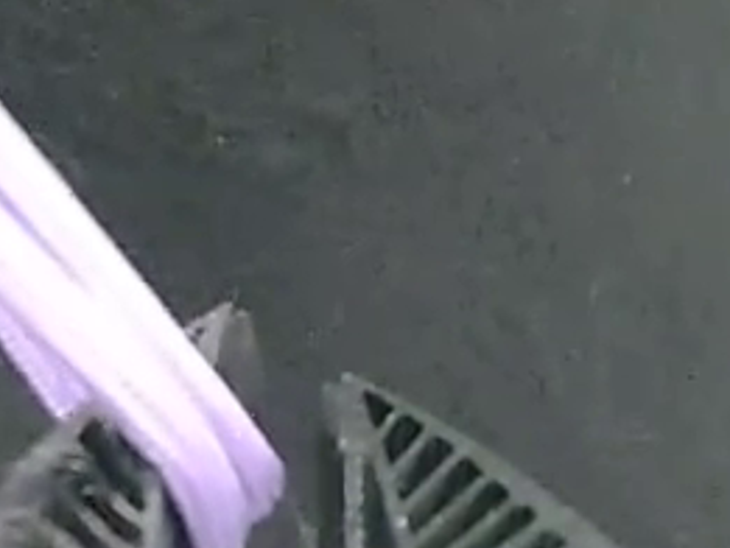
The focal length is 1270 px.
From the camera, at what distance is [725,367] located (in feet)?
0.998

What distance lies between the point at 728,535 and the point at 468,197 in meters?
0.100

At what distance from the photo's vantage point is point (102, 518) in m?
0.107

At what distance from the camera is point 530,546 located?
10.5 centimetres

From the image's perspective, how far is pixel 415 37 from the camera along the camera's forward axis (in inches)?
10.94

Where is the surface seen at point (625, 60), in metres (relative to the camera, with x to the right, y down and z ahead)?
(0.064, -0.053, 0.308)

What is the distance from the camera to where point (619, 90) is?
30.5 cm

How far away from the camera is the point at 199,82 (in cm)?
25.0

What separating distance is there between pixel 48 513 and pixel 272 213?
150 mm

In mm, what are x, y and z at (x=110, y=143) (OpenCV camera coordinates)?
(-47, -24, 238)

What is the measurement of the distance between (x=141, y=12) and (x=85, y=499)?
0.157 metres

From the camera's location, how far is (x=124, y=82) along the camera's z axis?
0.242m

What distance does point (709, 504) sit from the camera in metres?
0.292

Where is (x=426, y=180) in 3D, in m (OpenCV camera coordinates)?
(0.013, -0.020, 0.272)

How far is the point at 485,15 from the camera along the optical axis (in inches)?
11.38

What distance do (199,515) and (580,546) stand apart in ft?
0.107
